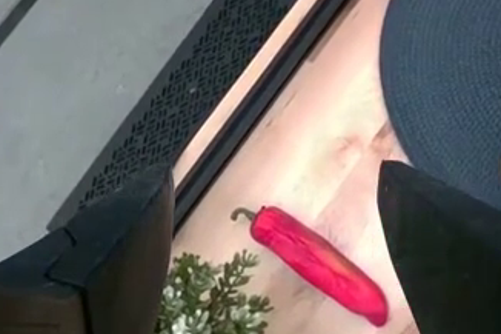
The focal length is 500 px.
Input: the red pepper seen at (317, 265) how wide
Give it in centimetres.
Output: 3.3 centimetres, roughly.
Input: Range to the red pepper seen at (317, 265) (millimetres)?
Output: That's 382 millimetres.
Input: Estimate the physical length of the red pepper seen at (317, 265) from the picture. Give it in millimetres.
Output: 128 millimetres or so.
